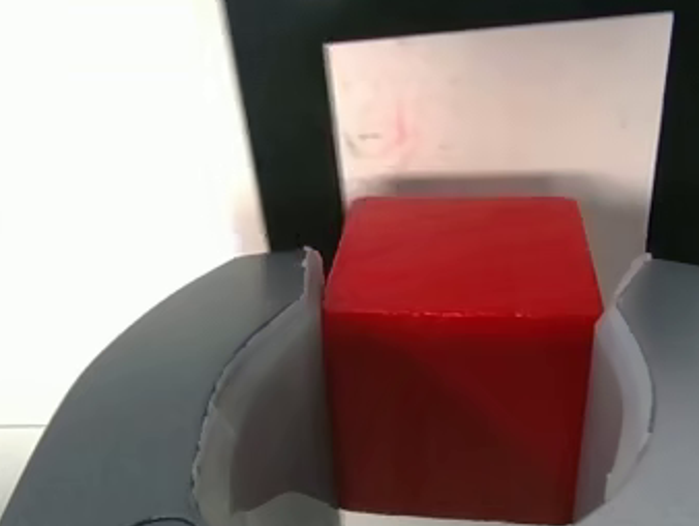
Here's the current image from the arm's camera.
Camera distance of the spot at pixel (232, 102) in centimeters? Roughly is fine. Answer in JSON. Answer: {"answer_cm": 16}
Give me the depth of the spot at pixel (92, 469). In centimeters, please. Roughly is fine. Answer in JSON. Answer: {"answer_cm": 8}
Estimate how far from the lens the spot at pixel (660, 79) is. In centimeters, please. Roughly is fine. Answer in JSON. Answer: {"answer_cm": 15}
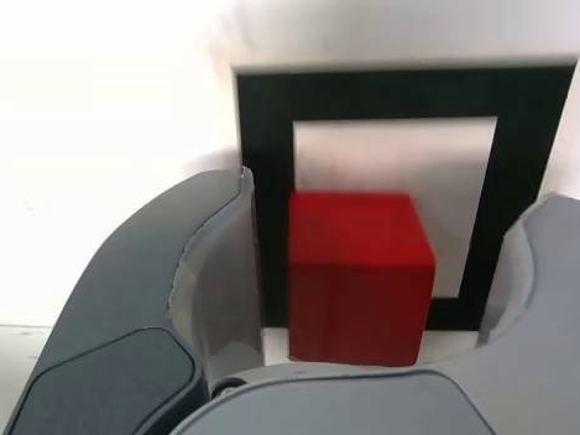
Camera distance of the spot at pixel (55, 6) in centimeters? Roughly is fine. Answer in JSON. Answer: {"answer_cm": 13}
Give me the depth of the spot at pixel (170, 83). In centimeters, please. Roughly is fine. Answer in JSON. Answer: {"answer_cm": 15}
Estimate how far from the lens the red cube at pixel (361, 281) is. In centimeters, please. Roughly is fine. Answer in JSON. Answer: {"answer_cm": 14}
